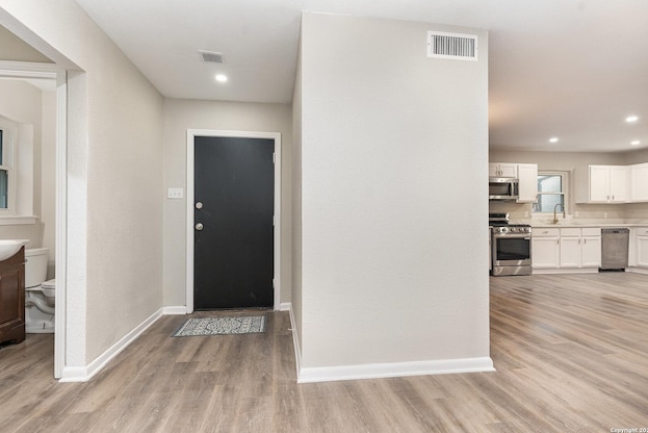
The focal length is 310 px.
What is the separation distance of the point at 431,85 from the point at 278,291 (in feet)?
8.17

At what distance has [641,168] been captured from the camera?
231 inches

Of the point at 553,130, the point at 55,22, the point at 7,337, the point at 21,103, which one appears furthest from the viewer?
the point at 553,130

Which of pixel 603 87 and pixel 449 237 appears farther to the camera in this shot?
pixel 603 87

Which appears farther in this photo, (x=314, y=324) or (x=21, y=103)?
(x=21, y=103)

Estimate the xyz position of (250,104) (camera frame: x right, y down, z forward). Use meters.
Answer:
(-0.81, -1.23, 3.45)

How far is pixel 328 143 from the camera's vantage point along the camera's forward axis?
195 cm

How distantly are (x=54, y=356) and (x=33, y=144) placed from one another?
2112 mm

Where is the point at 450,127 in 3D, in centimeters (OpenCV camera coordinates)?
(84, -59, 208)

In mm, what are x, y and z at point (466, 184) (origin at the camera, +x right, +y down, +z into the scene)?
(947, -210, 2093)

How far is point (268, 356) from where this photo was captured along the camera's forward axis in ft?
7.42

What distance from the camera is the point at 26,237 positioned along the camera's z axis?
2822 mm

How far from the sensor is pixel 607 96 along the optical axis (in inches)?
135

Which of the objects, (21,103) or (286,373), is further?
(21,103)

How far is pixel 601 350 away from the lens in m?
2.36

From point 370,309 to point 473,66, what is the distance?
5.72 feet

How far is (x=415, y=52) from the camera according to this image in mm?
2040

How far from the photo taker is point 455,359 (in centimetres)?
206

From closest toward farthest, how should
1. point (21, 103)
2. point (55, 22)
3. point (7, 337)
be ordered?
point (55, 22), point (7, 337), point (21, 103)

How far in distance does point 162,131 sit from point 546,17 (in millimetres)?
3407

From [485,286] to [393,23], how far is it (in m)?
1.83

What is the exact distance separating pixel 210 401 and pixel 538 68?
355 centimetres

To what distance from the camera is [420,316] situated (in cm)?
204
